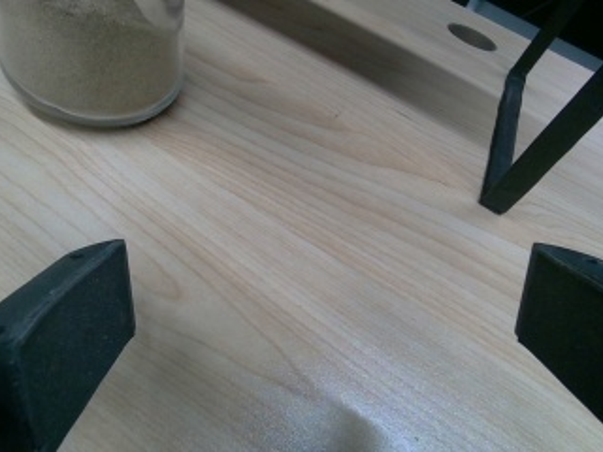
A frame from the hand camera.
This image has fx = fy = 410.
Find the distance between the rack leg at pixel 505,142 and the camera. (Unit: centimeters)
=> 25.7 cm
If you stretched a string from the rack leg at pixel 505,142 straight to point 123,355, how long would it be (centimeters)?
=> 24.3 cm
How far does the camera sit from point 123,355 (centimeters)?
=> 11.7 cm
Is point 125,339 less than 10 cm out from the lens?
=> Yep
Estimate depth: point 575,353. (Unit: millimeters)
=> 80 mm
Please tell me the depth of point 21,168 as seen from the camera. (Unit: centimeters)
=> 14.9 cm
